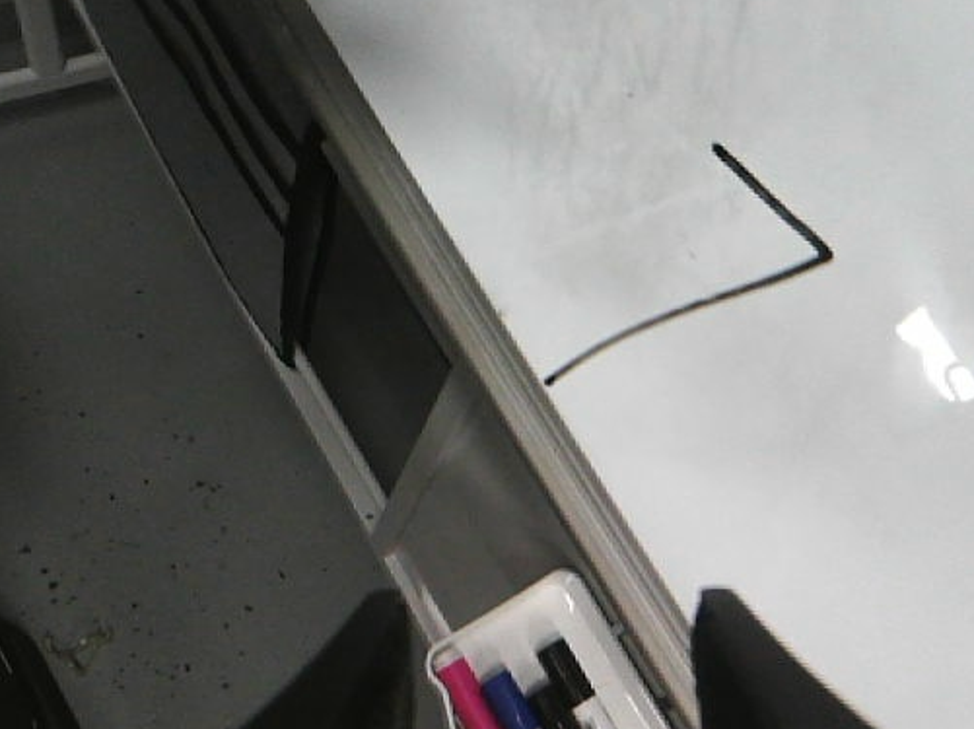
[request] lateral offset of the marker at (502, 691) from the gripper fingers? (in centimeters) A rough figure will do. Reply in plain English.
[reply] The left-right offset of the marker at (502, 691) with respect to the end effector is 3 cm left.
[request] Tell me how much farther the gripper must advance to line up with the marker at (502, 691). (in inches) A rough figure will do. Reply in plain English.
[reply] Counting only the direction the gripper points, the marker at (502, 691) is ahead of the jaw tips by 11 in.
